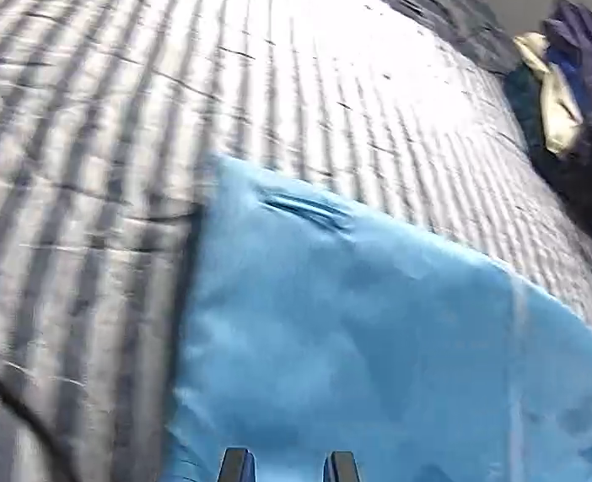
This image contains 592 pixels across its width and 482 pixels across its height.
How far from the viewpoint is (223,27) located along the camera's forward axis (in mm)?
385

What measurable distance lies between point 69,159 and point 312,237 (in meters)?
0.122

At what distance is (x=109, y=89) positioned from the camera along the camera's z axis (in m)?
0.275

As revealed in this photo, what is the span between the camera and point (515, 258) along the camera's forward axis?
43.1cm

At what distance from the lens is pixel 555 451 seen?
0.259m

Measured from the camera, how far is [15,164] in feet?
0.703

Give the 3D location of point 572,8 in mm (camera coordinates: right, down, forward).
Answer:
(369, -335, 587)

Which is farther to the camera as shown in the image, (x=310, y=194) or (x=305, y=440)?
(x=310, y=194)

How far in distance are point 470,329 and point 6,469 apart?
0.219m

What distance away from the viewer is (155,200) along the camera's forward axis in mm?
247

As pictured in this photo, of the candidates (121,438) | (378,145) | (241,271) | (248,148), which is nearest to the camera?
(121,438)

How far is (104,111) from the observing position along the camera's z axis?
26.3cm

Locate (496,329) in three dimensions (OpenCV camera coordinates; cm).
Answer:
(10.7, 4.4, 26.0)

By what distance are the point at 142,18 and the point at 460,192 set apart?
0.293m

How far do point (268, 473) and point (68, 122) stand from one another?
0.196m

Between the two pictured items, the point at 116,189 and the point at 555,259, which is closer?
the point at 116,189

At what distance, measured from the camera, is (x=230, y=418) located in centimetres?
17.0
